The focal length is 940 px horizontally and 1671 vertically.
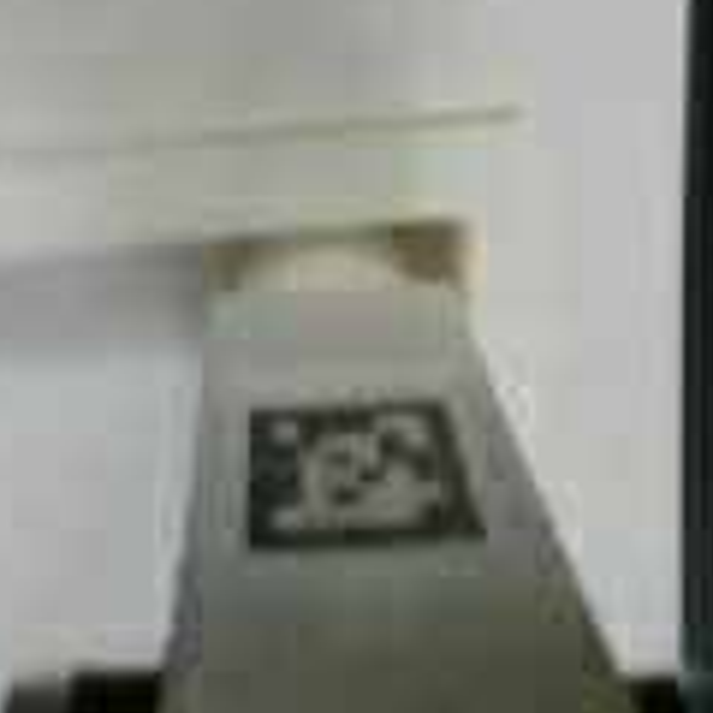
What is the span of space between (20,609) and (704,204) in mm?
114

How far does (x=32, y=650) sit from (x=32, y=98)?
0.200ft

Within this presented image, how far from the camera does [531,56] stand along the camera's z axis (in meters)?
0.114

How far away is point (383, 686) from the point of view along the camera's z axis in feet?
0.214

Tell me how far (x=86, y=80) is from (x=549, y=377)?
61mm

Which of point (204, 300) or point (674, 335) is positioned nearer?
point (674, 335)

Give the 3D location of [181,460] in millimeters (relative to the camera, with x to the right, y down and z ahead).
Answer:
(-28, 9, 148)

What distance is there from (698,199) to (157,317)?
3.31 inches

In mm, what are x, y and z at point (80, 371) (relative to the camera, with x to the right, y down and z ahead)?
(-43, 1, 145)

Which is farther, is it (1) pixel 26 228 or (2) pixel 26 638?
(2) pixel 26 638

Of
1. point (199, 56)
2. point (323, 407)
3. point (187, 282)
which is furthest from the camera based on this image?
point (187, 282)

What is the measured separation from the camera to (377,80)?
0.114 m

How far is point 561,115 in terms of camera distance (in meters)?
0.116

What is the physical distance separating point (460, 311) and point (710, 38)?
0.174 feet

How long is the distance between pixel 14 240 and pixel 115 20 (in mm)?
20

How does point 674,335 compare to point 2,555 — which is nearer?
point 674,335

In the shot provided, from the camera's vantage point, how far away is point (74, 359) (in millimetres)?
145

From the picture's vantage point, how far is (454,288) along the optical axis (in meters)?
0.121

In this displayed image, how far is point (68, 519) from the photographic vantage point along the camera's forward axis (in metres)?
0.149

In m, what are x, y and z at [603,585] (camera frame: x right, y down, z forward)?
(0.032, 0.016, 0.124)

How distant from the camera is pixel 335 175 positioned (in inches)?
4.56

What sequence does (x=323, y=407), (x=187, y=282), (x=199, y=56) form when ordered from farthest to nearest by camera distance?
(x=187, y=282), (x=199, y=56), (x=323, y=407)

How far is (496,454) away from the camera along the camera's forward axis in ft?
0.276
